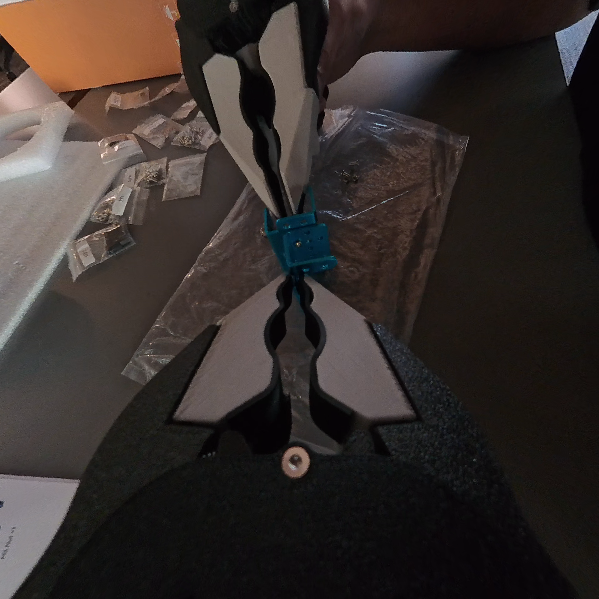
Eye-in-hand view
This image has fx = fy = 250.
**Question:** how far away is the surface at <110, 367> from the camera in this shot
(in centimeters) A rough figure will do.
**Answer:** about 18 cm

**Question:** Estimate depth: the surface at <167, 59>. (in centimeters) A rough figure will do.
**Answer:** about 33 cm

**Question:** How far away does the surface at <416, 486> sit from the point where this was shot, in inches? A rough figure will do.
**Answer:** about 2 in

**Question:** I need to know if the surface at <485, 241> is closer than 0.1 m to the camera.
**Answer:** no

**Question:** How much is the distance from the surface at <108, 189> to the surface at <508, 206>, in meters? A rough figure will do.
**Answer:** about 0.37 m

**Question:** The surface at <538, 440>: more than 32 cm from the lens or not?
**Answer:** no

